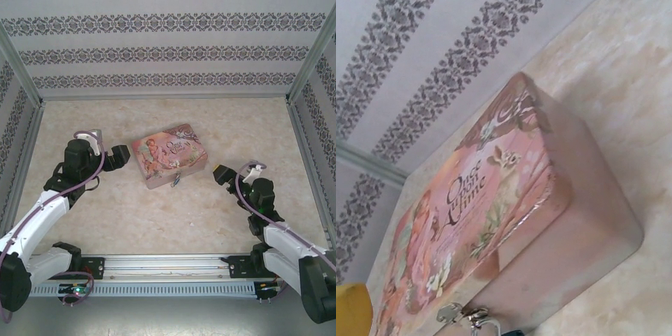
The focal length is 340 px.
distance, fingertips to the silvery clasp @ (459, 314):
15 cm
